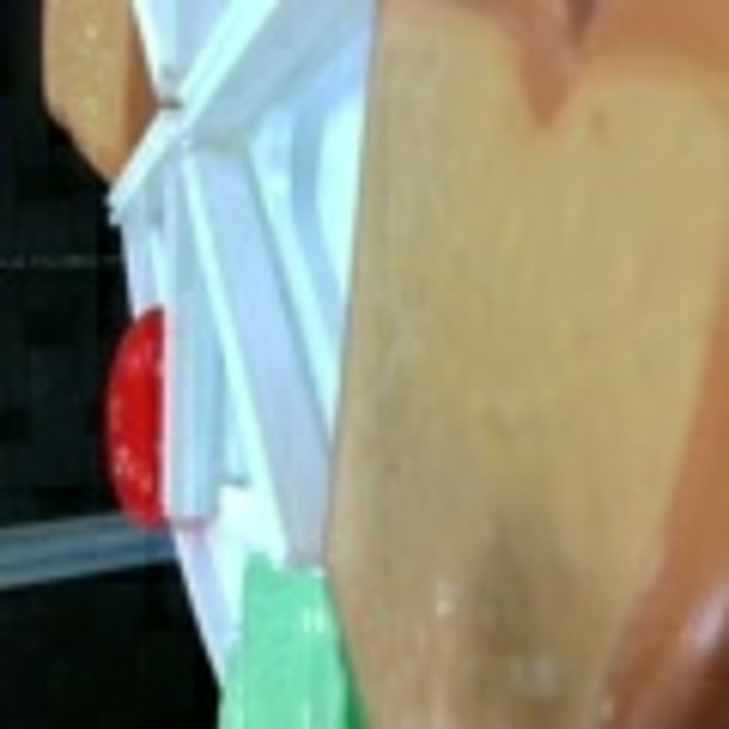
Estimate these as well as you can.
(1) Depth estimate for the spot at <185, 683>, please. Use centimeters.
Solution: 82.1 cm
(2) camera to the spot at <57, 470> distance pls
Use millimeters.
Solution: 694 mm
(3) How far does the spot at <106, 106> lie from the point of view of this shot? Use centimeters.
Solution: 24.9 cm
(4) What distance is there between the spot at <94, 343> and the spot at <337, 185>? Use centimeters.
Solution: 55.4 cm
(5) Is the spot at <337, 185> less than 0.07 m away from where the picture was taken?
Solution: no
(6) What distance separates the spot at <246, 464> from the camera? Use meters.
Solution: 0.210 m
